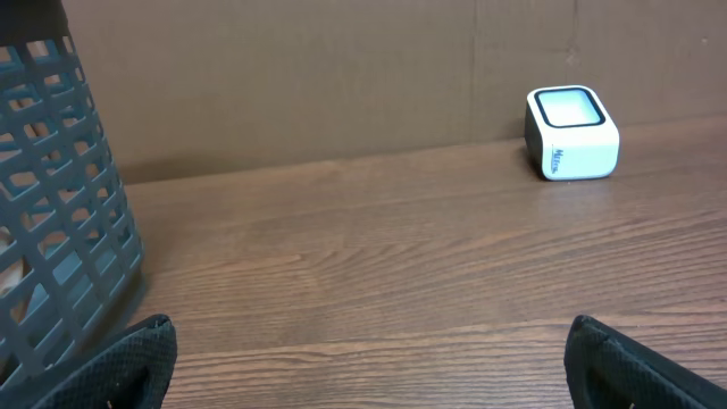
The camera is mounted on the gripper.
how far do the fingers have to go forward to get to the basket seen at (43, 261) About 13.5 cm along the axis.
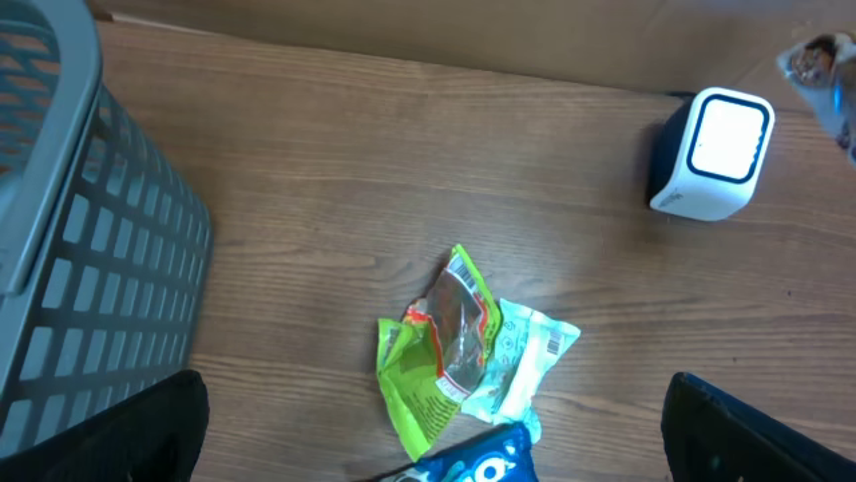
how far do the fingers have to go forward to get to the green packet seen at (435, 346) About 25.3 cm along the axis.
